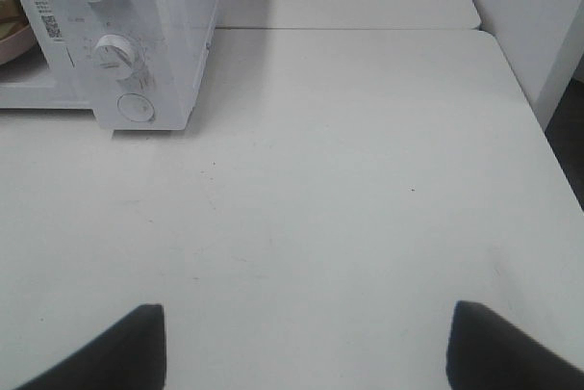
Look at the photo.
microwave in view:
yep
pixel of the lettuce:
not in view
